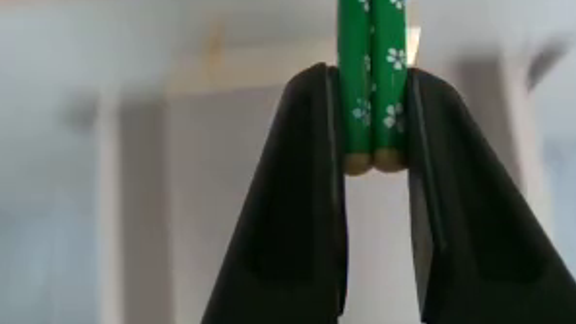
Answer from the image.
Given 300 mm, is the surface at (367, 74) nearer the camera than that?
A: No
B: Yes
B
Tell me how far into the scene the surface at (373, 90) sits, measured from the camera.
A: 140 mm
B: 89 mm
A
Which of the surface at (70, 319) and the surface at (383, 233) is at the front, depth-wise?
A: the surface at (70, 319)
B: the surface at (383, 233)
B
Which object lies further away from the lens, the surface at (128, 280) or the surface at (379, 198)?
A: the surface at (379, 198)
B: the surface at (128, 280)
A
Work out how far the surface at (41, 249) is from the surface at (70, 319).
A: 184 mm
B: 122 mm
B
Quick one: depth of the surface at (41, 249)?
A: 237 mm
B: 2235 mm
C: 501 mm
D: 1058 mm
D
Can you estimate how far the surface at (379, 198) is from the surface at (383, 233)?
A: 49 mm
B: 35 mm
B
